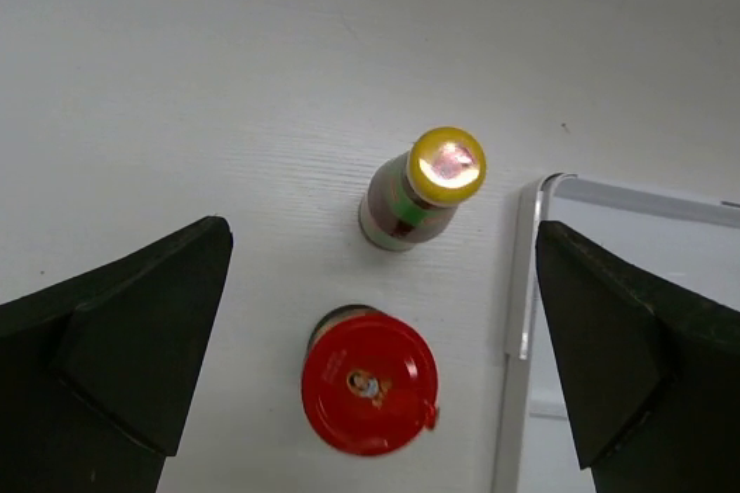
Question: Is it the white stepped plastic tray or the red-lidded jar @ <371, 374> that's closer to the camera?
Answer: The red-lidded jar

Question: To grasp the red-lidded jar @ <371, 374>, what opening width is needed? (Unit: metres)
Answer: 0.065 m

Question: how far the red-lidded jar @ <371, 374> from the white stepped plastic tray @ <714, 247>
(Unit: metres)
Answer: 0.323 m

